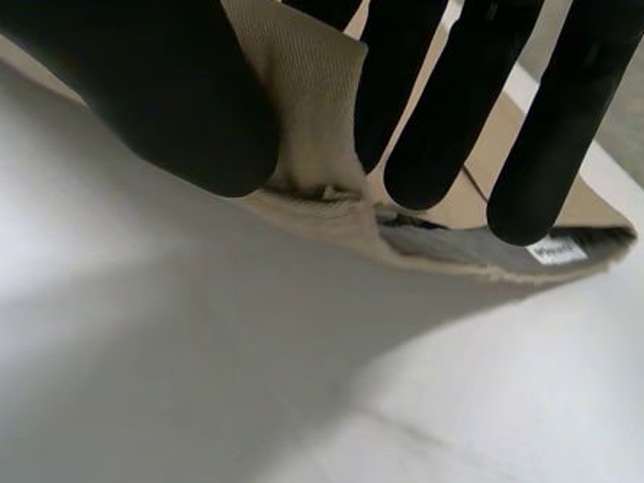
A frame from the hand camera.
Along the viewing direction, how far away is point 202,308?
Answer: 19.0 cm
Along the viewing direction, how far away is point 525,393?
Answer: 25.3 cm
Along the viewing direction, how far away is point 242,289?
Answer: 20.5 cm
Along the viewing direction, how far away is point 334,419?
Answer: 19.1 cm
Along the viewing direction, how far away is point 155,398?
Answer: 16.2 cm
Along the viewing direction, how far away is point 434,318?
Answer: 25.3 cm
